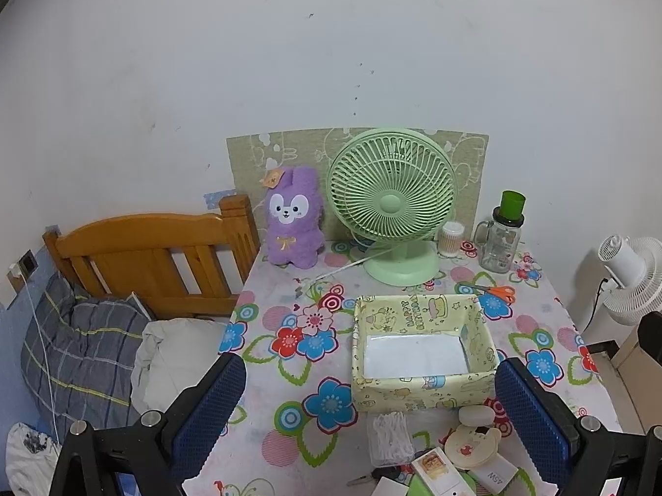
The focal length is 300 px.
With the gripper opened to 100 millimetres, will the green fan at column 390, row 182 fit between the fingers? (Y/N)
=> N.
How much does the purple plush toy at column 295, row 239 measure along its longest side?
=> 221 millimetres.
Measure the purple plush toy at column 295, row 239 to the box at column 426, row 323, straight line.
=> 330 millimetres.
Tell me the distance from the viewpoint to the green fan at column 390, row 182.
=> 443 millimetres.
